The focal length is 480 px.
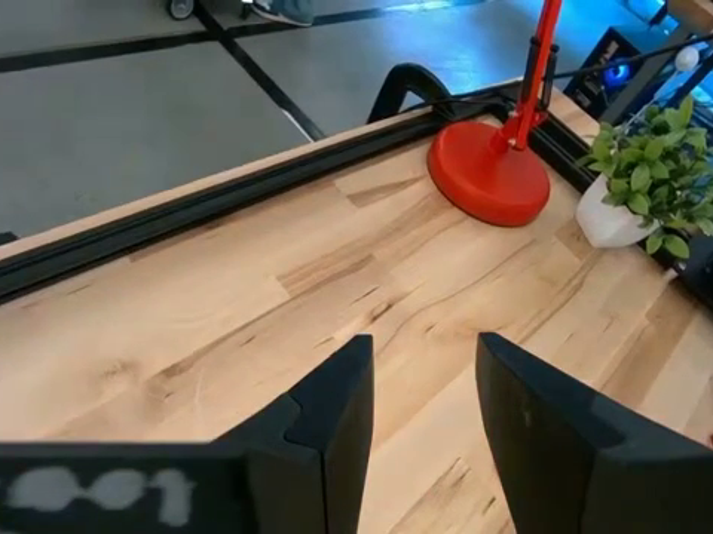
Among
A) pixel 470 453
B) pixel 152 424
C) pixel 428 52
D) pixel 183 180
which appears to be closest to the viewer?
pixel 152 424

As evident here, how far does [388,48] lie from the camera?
2.458 meters

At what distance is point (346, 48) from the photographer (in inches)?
91.98

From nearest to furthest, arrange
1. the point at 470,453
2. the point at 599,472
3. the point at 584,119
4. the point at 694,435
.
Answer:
the point at 599,472, the point at 470,453, the point at 694,435, the point at 584,119

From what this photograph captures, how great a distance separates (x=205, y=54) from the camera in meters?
1.972

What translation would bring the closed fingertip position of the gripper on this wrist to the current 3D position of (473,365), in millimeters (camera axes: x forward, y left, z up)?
(295, -83, -64)

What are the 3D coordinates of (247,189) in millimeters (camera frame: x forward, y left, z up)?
(423, 93, 67)

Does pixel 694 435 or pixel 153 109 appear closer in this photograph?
pixel 694 435

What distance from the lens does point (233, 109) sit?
1830 mm

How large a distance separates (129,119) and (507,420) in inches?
71.66

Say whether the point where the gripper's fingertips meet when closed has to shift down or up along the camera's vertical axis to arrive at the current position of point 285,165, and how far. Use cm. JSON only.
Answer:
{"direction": "up", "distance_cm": 11.4}

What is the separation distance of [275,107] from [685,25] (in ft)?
4.739

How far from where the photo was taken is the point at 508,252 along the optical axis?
19.67 inches

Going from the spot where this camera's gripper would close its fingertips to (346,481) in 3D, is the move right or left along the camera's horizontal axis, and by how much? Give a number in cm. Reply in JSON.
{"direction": "left", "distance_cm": 1.8}

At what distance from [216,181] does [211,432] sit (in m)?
0.212

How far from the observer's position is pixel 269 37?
2183 mm

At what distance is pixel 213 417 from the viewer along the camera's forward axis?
322mm

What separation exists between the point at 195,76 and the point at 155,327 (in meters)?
1.774

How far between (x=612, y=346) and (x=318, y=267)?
0.303 m

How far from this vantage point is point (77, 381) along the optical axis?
0.311m

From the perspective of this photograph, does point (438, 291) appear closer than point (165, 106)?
Yes

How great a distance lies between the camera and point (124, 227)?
0.372 metres

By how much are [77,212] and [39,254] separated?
1192 millimetres

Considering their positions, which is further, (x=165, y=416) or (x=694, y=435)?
(x=694, y=435)

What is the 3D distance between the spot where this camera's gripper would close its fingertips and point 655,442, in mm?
55

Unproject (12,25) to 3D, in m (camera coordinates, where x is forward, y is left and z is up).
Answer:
(1.736, 1.187, 0.836)

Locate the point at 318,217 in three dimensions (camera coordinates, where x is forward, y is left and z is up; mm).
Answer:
(452, 34, 46)
